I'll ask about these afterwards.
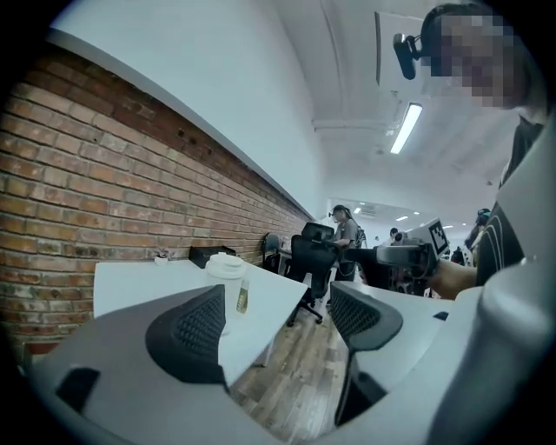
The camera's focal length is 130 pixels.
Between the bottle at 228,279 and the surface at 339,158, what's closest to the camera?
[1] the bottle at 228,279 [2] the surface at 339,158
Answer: 1
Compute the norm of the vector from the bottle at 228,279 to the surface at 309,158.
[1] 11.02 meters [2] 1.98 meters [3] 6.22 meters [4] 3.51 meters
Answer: 2
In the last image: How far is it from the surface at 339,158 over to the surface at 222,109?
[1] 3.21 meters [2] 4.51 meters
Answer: 1
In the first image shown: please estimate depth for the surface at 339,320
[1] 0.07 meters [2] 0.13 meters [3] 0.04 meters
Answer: 1
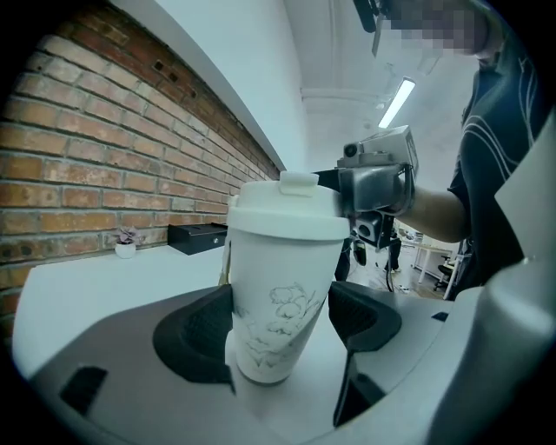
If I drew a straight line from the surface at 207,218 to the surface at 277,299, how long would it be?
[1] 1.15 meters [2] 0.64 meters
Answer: 2
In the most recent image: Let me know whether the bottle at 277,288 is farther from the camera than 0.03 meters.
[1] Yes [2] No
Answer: 1
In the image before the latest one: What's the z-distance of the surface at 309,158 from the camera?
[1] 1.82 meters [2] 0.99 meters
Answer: 1
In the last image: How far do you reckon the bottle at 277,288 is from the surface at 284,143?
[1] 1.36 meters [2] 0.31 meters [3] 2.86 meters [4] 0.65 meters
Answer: 1
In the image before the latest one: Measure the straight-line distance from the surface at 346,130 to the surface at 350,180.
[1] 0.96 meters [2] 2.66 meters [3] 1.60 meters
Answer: 3
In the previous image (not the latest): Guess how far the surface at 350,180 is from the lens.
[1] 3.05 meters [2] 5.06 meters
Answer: 1
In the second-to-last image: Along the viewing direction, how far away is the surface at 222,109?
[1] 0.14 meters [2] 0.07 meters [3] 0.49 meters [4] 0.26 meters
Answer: 3
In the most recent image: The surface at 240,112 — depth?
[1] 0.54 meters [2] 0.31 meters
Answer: 1
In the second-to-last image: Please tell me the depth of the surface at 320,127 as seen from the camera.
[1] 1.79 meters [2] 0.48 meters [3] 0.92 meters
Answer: 1
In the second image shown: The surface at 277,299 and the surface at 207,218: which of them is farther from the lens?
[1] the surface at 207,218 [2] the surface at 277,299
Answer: 1
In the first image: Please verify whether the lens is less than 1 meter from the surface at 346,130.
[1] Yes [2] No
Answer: 2
